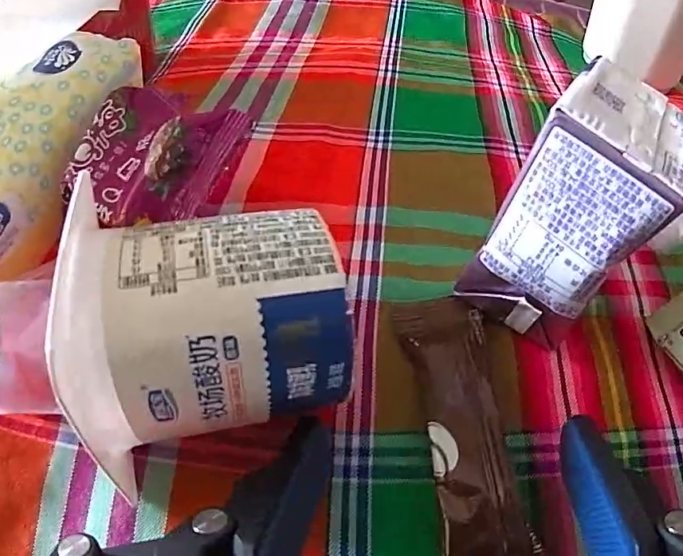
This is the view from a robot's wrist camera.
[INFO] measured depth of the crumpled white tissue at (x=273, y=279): not in frame
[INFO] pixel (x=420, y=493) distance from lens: 115 mm
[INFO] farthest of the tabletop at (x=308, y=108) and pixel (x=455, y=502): the tabletop at (x=308, y=108)
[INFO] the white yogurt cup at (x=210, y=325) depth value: 90 mm
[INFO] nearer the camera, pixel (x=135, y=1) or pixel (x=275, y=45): pixel (x=135, y=1)
